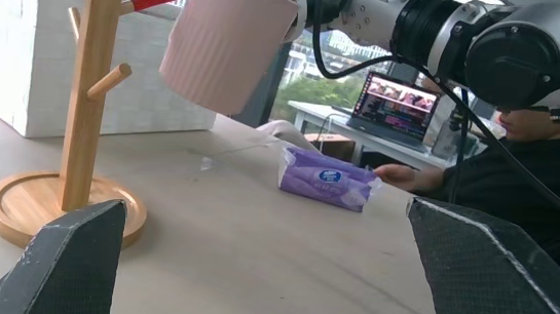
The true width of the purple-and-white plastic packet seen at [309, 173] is 2.5 inches.
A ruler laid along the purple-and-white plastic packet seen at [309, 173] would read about 5.0 inches.
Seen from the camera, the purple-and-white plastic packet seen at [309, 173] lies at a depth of 21.5 inches.
